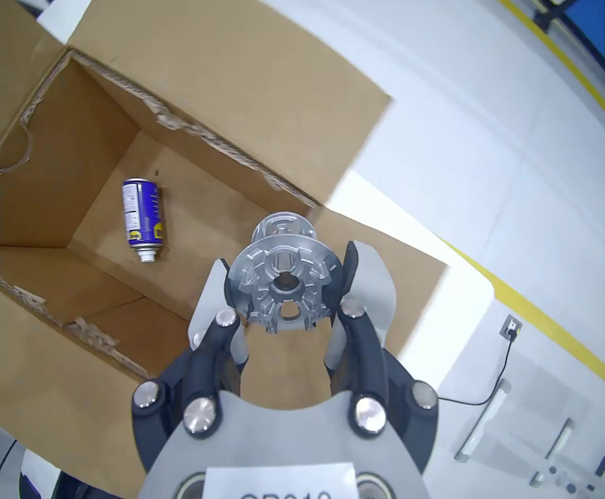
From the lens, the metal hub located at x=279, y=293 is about 4.3 inches away.
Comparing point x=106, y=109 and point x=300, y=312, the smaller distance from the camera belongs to point x=300, y=312.
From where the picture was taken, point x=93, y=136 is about 11.4 inches away.
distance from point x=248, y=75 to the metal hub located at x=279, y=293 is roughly 8.0 inches
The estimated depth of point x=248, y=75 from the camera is 8.0 inches.
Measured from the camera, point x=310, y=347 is 7.8 inches away.
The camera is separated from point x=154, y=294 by 13.7 inches.
